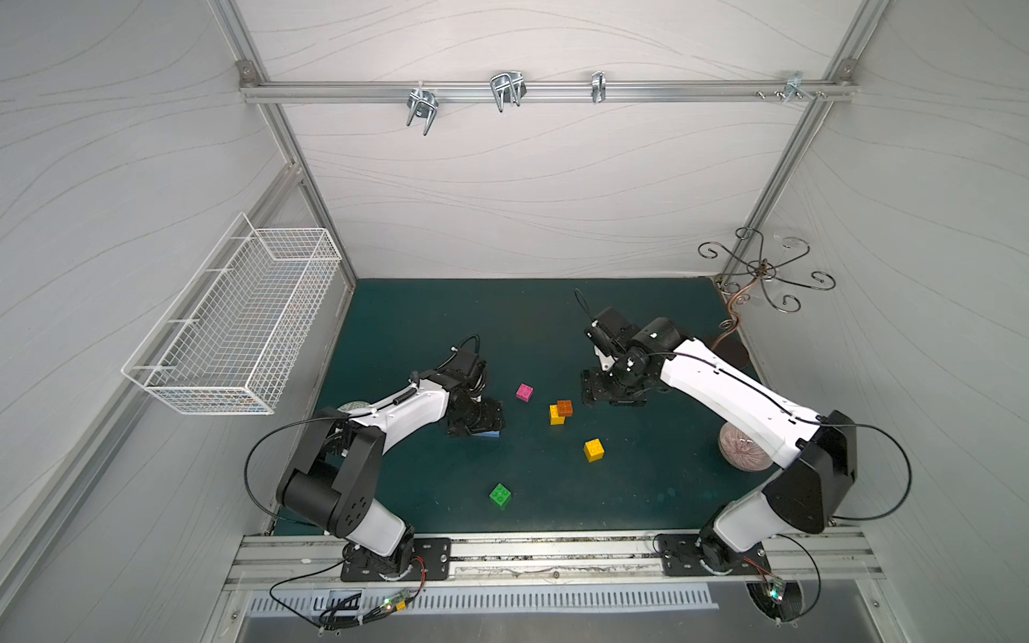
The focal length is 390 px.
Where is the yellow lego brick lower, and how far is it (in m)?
(594, 449), 0.856 m
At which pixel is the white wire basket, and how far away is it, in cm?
(217, 337), 67.7 cm
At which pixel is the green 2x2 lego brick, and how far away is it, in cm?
(500, 495), 79.3 cm
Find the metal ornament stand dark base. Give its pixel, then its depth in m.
(748, 243), 1.140 m
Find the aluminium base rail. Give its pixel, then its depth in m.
(807, 556), 0.688 m
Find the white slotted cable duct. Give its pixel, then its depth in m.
(424, 598), 0.713 m
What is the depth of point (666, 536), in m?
0.771
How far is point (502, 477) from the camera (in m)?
0.866
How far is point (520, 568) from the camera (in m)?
0.744
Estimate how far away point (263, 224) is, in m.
0.803
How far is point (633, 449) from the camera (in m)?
0.890
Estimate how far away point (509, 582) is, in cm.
73.1
